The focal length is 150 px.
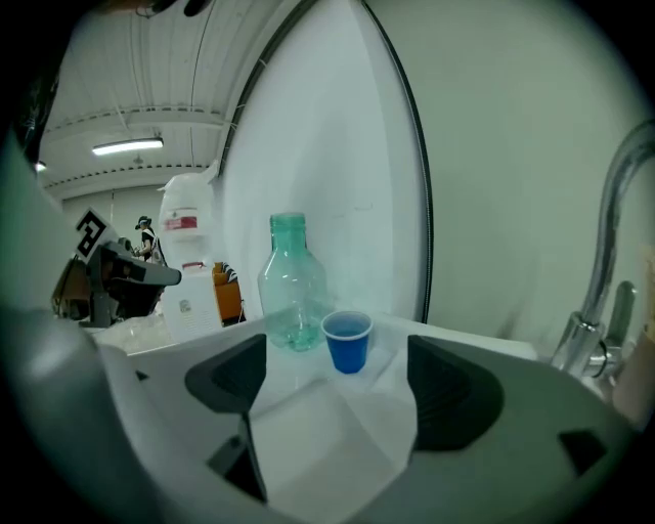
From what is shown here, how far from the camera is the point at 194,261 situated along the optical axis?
631 millimetres

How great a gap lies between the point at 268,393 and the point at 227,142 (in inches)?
131.89

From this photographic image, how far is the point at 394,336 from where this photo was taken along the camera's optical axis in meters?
0.23

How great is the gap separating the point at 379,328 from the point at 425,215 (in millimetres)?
260

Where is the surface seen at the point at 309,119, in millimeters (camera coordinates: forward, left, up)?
(368, 62, 422)

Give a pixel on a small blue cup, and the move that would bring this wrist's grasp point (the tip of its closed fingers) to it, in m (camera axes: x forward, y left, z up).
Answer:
(348, 343), offset (0.079, -0.031, -0.057)

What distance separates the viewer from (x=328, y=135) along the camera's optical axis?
32.1 cm

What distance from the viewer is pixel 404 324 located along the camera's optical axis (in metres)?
0.24

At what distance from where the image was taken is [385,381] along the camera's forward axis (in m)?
0.18

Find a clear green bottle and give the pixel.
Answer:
[292,281]

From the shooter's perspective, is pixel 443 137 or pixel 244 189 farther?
pixel 244 189

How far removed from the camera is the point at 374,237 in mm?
266

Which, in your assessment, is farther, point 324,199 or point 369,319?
point 324,199

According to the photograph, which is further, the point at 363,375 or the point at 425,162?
the point at 425,162

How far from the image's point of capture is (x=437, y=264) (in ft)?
0.97

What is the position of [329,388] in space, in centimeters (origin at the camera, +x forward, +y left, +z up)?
(17.9, 0.2, -18.1)

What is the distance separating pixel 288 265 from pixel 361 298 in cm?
15.8

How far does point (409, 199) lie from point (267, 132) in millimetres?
807

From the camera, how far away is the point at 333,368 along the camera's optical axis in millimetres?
213
